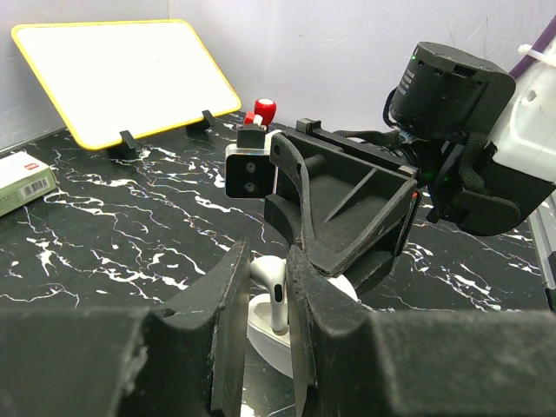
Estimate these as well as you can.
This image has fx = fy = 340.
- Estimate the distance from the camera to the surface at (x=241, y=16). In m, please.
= 0.631
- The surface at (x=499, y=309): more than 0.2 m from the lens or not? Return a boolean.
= false
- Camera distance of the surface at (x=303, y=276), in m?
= 0.109
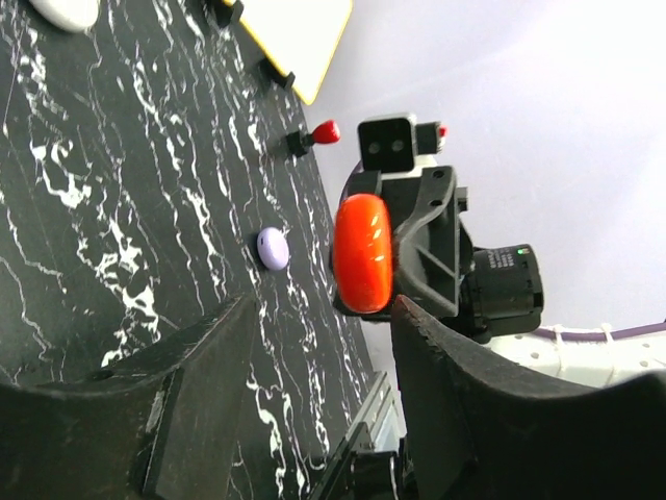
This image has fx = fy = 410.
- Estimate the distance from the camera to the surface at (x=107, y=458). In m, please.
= 0.057
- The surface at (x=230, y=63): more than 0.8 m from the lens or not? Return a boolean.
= false
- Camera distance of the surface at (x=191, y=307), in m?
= 0.330
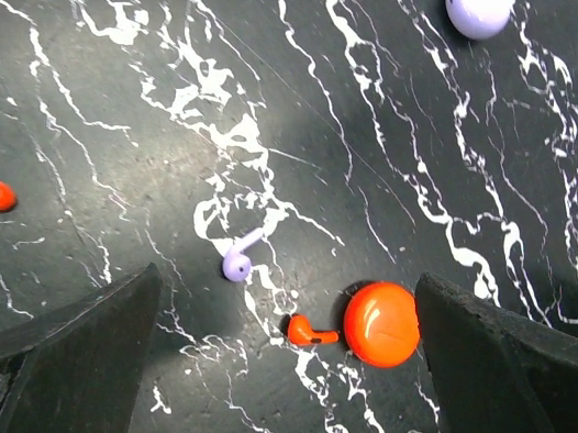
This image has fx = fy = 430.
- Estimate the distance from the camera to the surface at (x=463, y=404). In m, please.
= 0.104
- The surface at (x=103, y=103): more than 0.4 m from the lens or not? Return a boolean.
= false
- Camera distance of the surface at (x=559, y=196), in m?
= 0.336
